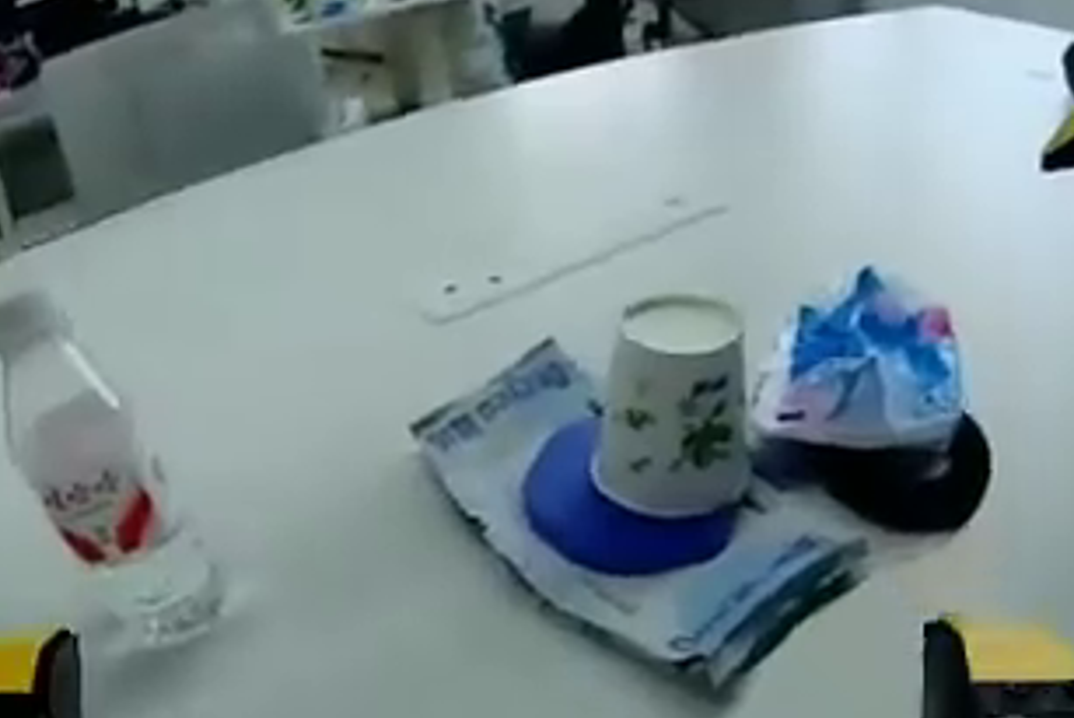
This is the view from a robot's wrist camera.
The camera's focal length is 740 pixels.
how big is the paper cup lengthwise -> 95 mm
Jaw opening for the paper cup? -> 58 mm
